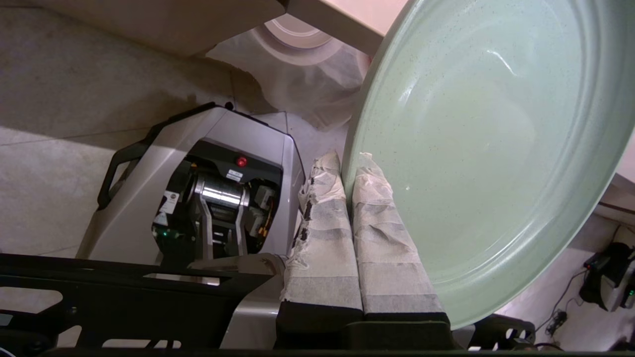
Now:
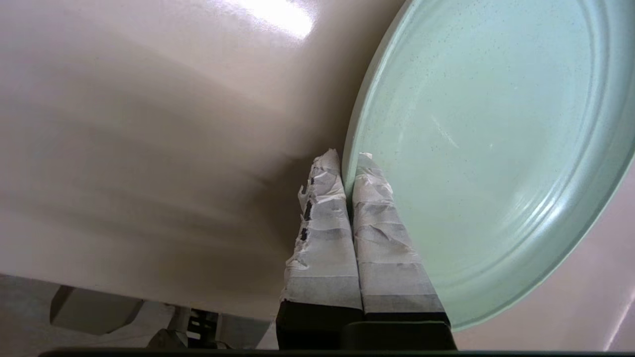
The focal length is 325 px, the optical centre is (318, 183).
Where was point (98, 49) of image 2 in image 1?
out of view
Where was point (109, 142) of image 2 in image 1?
out of view
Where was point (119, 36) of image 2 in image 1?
out of view
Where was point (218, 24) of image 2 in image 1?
out of view
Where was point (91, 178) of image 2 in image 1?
out of view
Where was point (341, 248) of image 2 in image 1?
moved
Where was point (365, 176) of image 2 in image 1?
moved
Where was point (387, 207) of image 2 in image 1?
moved
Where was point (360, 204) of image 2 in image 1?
moved
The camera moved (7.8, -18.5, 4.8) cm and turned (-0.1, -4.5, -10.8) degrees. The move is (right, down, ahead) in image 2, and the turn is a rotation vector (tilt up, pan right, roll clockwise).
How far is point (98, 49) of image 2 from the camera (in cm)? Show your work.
In image 1: out of view, so can't triangulate
Depth ≈ 10.6 cm
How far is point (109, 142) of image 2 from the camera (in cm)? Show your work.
In image 1: out of view, so can't triangulate
Depth ≈ 11.7 cm
